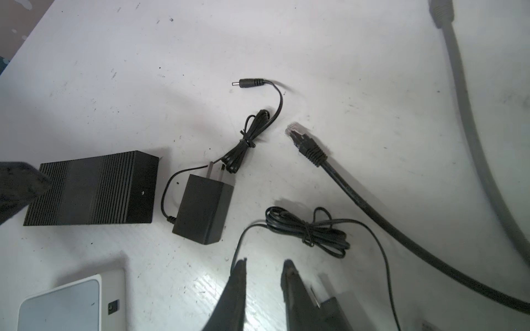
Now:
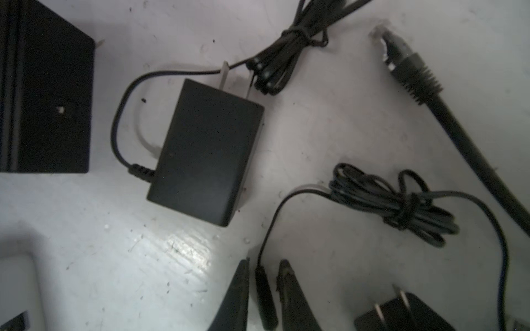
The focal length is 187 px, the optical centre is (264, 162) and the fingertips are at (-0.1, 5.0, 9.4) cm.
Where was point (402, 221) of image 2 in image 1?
[310, 240]
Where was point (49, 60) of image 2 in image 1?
[141, 172]
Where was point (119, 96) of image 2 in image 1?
[166, 183]
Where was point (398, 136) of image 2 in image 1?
[313, 186]
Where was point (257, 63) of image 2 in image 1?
[226, 158]
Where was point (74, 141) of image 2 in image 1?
[146, 207]
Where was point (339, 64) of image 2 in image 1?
[273, 149]
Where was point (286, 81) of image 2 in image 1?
[239, 165]
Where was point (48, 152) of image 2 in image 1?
[137, 213]
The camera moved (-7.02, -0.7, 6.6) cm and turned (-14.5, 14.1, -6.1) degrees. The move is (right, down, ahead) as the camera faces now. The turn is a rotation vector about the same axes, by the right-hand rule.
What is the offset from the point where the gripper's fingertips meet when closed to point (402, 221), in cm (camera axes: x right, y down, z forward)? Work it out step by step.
Same point in image 1: (310, 240)
Lens distortion: small
With the camera's turn undone = (310, 240) rotated by (14.5, -14.1, 6.1) degrees = (256, 189)
Disparity in x = 256 - 402 = -146 px
Pixels from centre = 256 - 264 = -8 px
Depth = (focal length * move right - pixels from centre * move ahead) / disparity = (187 * (-7.02) - (-8) * 6.6) / (-146) = (-1312.74 - (-52.8)) / (-146) = -1259.94 / (-146) = 8.6 cm
Right of the camera = (x - centre x) * depth / focal length = (402 - 264) * 8.6 / 187 = 6.3 cm
Down from the camera = (y - centre y) * depth / focal length = (221 - 162) * 8.6 / 187 = 2.7 cm
Offset = (right, down, depth) - fingertips = (6.3, 2.7, 8.6) - (-0.1, 5.0, 9.4) = (6.4, -2.3, -0.8) cm
Is that point where the fingertips would close? no
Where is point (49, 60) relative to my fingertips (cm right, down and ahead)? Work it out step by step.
Same point in image 1: (141, 172)
Lens distortion: small, but non-square pixels can throw off triangulation
Depth by eye ~ 7.9 cm
Right of the camera ~ -9.1 cm
Down from the camera ~ -4.0 cm
Offset = (right, down, depth) - fingertips = (-9.1, -4.0, 7.9) - (-0.1, 5.0, 9.4) = (-9.0, -9.0, -1.5) cm
Is that point where the fingertips would close? no
